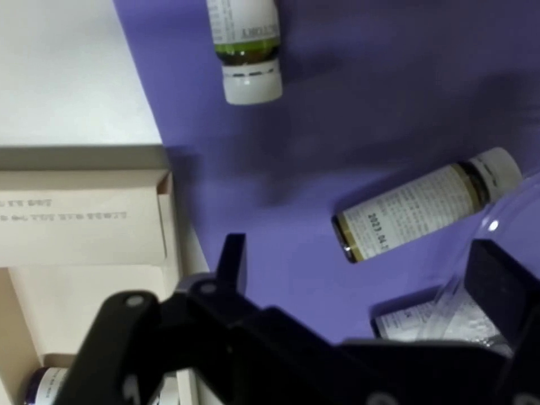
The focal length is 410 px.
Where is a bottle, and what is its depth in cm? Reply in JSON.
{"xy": [453, 192], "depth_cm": 17.2}
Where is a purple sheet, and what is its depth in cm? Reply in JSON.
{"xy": [428, 80], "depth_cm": 17.2}
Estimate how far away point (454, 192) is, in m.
0.171
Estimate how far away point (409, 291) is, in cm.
22.0
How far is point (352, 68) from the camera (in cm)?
16.9
